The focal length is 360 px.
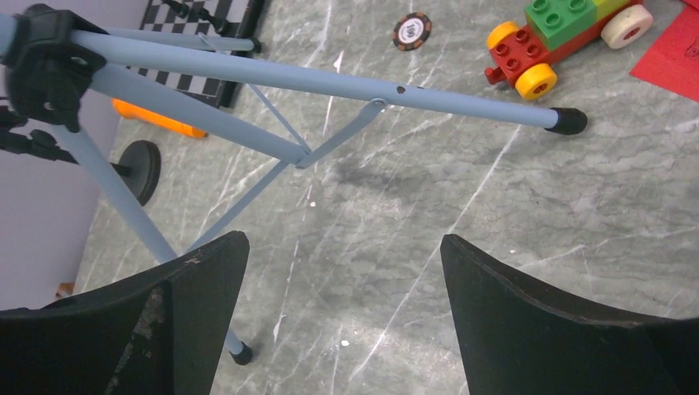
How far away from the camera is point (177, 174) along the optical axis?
1.748 ft

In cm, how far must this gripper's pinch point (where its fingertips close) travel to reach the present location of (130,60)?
13.7

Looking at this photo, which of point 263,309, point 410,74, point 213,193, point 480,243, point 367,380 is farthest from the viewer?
point 213,193

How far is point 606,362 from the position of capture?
0.052 m

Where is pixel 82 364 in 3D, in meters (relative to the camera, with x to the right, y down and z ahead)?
(-0.047, 0.029, 0.061)

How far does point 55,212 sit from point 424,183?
2.263 feet

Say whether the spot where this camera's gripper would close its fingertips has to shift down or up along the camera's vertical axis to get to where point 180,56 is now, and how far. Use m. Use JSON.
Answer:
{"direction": "up", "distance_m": 0.089}

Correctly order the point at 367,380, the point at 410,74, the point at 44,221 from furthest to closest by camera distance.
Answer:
the point at 44,221 → the point at 410,74 → the point at 367,380

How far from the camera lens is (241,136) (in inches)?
10.92

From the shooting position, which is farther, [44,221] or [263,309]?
[44,221]

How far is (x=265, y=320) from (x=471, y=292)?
0.328 meters

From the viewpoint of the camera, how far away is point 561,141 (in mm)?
267

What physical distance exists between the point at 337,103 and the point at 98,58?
0.249 metres

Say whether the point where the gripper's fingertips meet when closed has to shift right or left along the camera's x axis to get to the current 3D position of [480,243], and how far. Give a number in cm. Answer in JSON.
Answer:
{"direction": "right", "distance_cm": 10.5}

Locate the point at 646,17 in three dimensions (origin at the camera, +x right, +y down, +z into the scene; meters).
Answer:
(0.192, -0.118, 0.234)

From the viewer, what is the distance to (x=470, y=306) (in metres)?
0.111

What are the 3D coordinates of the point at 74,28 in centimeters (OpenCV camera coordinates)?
(-13.0, -7.8, 16.4)

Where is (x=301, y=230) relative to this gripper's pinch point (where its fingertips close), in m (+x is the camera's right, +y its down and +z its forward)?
(-0.053, 0.018, 0.237)

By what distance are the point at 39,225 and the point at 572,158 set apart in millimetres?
812

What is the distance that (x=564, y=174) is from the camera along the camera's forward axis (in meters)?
0.262

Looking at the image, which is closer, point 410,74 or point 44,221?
point 410,74

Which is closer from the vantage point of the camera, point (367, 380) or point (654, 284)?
point (654, 284)

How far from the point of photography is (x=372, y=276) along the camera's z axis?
33.0cm

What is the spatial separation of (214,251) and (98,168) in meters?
0.140

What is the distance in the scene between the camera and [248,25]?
0.480 m

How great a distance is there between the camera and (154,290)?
0.084 m

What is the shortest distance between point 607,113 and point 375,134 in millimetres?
191
